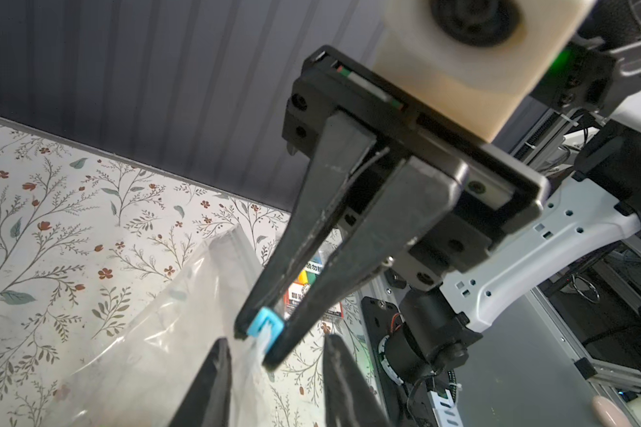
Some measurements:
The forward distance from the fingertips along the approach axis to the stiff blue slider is 0.010 m.
